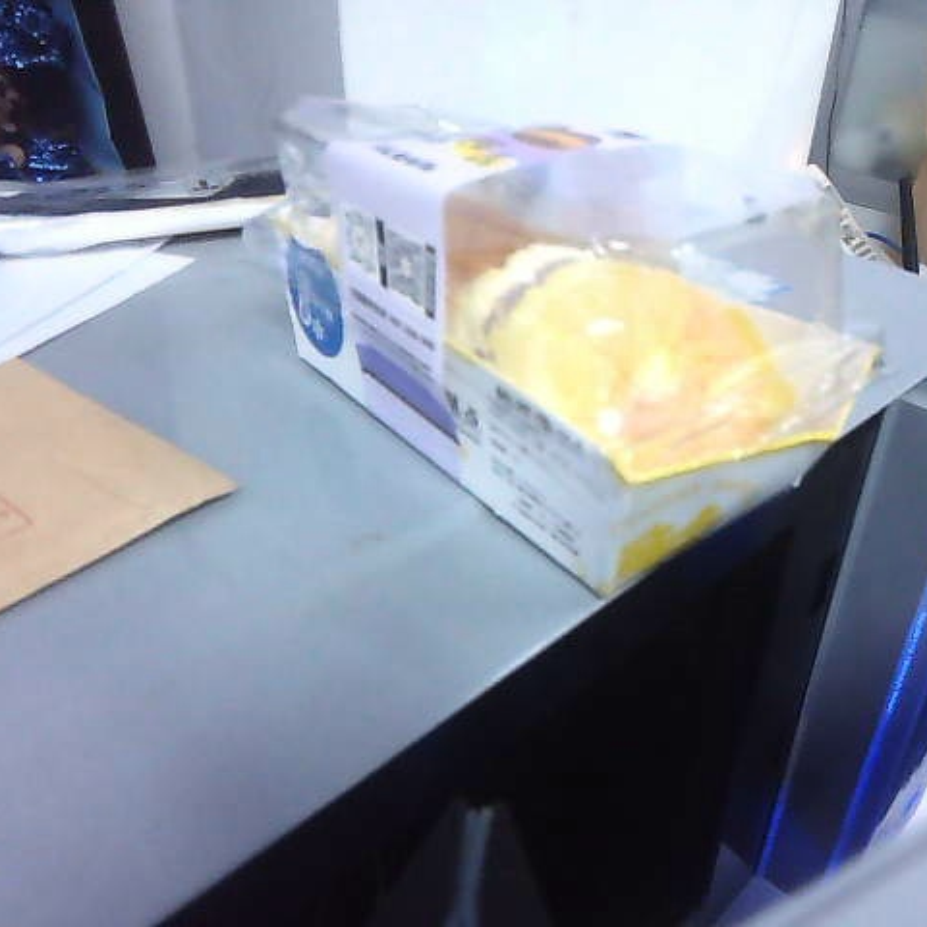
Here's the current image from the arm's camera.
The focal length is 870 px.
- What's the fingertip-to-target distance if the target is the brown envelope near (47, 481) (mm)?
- roughly 132 mm
